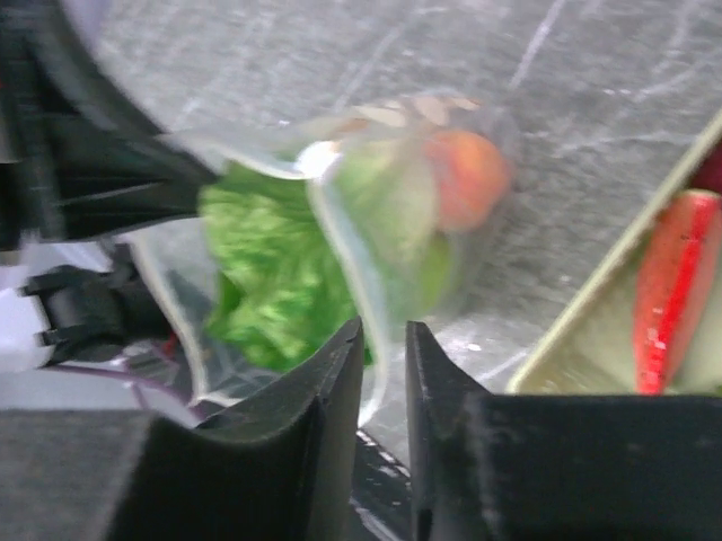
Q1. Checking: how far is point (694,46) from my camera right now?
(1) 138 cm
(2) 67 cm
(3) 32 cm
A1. 3

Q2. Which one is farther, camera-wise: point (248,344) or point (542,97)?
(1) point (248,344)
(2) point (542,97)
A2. 2

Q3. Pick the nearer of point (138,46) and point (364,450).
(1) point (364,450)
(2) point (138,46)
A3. 1

